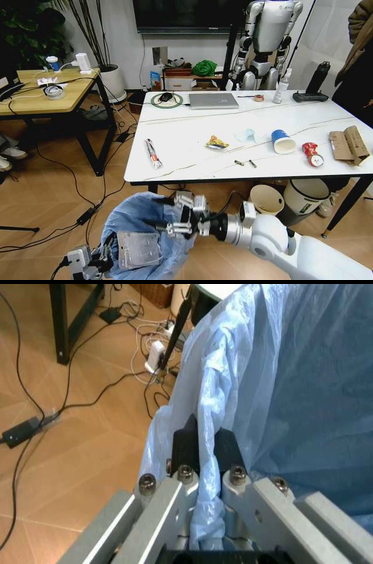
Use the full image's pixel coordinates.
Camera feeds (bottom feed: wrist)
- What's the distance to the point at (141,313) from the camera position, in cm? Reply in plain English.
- Approximately 164.5 cm.
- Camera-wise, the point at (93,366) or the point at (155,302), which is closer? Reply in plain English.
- That's the point at (93,366).
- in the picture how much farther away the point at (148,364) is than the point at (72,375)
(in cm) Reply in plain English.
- The point at (148,364) is 25.1 cm farther back.
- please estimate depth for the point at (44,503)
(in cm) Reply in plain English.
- Close to 71.1 cm.
